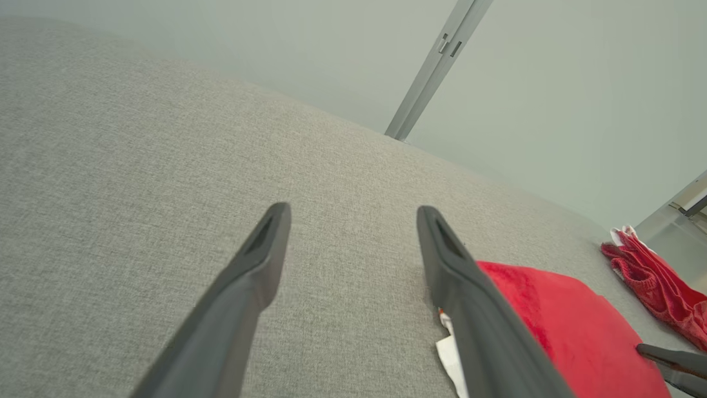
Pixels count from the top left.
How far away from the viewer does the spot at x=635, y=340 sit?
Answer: about 281 mm
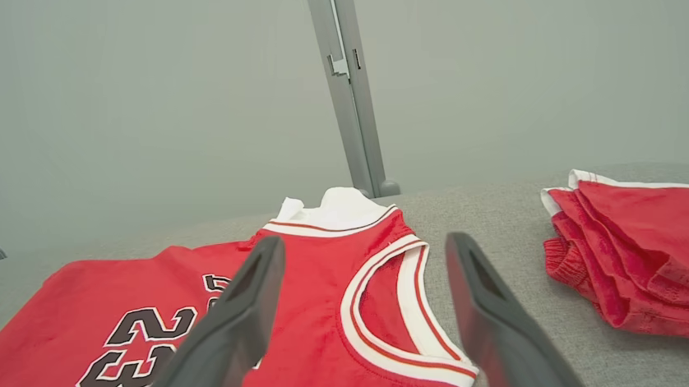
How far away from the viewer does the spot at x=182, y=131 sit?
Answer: about 802 mm
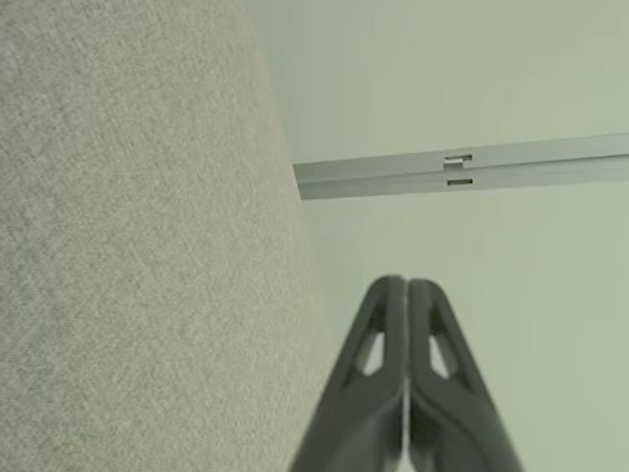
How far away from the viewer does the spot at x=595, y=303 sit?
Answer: about 886 mm
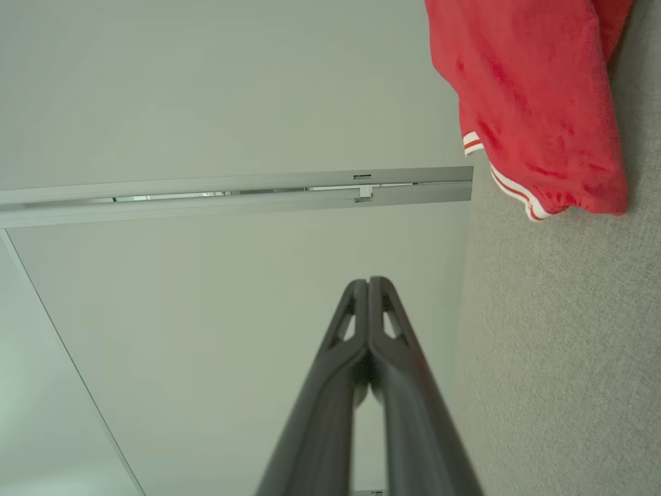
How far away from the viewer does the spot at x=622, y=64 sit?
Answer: about 145 mm
